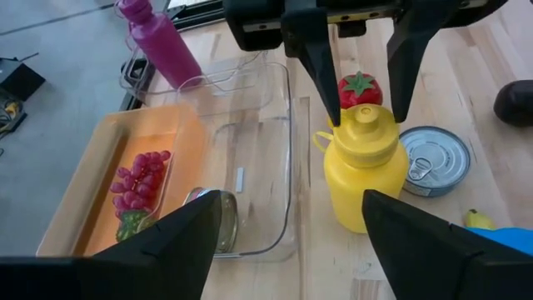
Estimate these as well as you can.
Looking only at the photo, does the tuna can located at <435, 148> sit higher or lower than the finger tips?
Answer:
Higher
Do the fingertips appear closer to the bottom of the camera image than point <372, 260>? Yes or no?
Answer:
No
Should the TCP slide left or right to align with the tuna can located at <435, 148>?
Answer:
right
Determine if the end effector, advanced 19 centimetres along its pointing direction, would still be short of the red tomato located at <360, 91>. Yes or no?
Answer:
Yes
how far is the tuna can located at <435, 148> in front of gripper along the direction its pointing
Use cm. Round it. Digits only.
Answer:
21
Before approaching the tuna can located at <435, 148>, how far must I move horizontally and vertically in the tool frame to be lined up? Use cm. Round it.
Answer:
right: 19 / down: 5
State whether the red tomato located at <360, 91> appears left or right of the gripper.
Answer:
right
